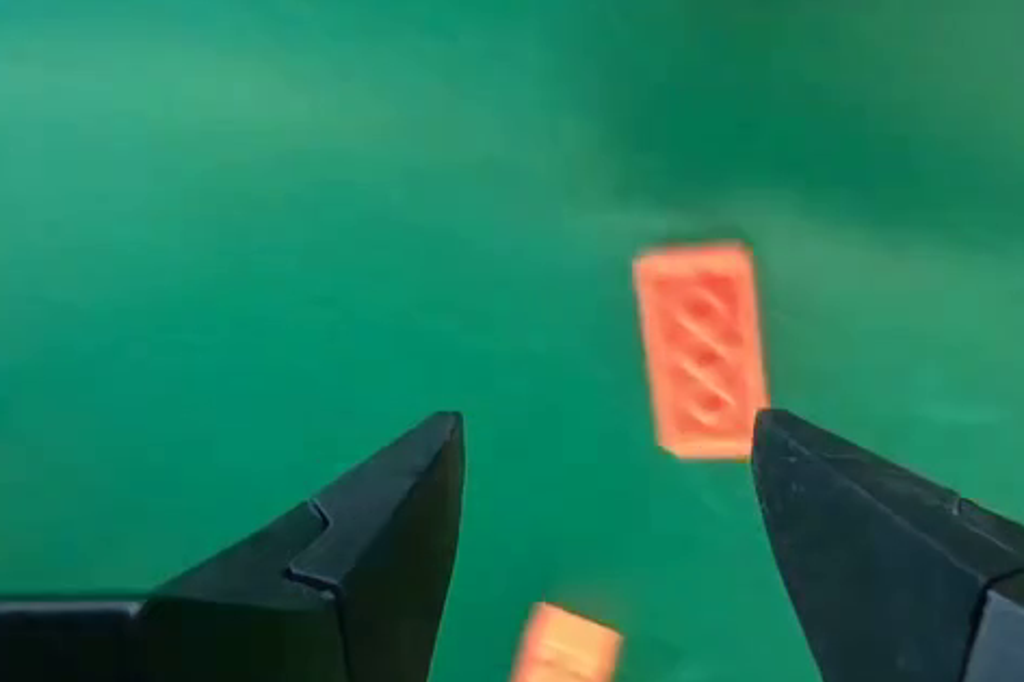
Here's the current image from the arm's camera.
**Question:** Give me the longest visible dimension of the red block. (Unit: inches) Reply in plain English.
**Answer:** In real life, the red block is about 3 inches long.

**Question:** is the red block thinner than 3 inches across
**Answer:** Yes.

